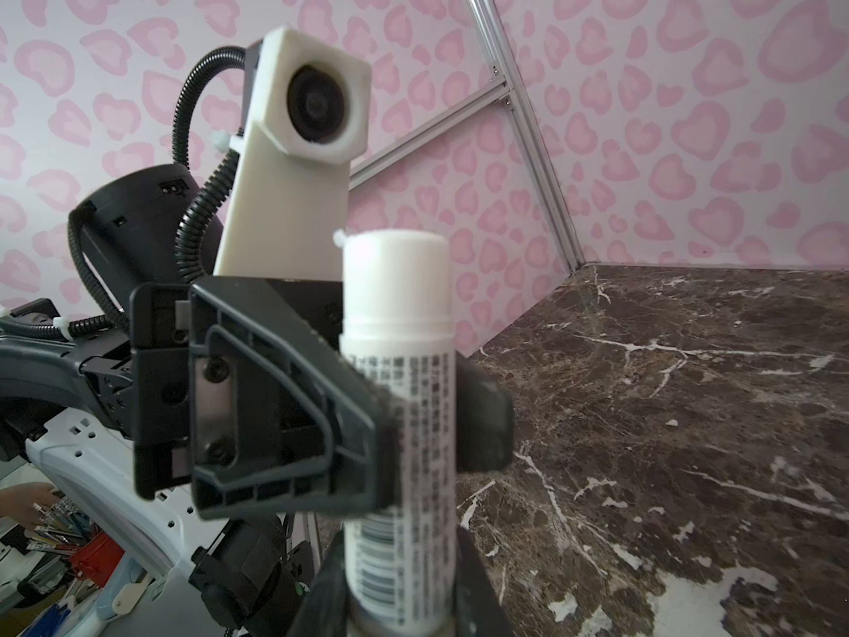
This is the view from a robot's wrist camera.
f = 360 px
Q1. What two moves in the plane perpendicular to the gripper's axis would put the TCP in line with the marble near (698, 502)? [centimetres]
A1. It's 26.3 cm right and 18.2 cm down in the gripper's frame.

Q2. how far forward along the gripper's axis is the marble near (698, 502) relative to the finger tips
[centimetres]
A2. About 14.3 cm.

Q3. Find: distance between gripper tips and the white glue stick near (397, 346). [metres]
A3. It's 0.054 m.

